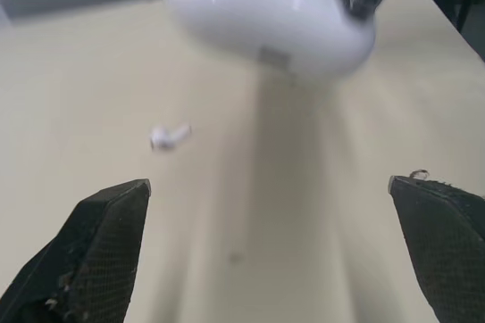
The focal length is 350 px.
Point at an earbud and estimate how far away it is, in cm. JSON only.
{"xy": [171, 136], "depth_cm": 26.0}
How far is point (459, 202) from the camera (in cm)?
7.1
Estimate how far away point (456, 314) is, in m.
0.071
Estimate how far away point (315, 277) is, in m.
0.158
